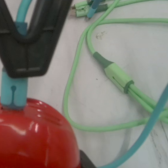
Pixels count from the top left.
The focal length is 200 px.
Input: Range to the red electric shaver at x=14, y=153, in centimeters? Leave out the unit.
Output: 6.4
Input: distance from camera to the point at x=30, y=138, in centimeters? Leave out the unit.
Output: 6.7
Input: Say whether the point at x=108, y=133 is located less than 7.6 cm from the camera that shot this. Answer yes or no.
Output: No.
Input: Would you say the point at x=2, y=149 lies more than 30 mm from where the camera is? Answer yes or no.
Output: Yes.
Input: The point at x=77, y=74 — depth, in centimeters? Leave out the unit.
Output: 20.0
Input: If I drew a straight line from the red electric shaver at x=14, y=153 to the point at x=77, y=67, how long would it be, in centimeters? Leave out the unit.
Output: 14.4
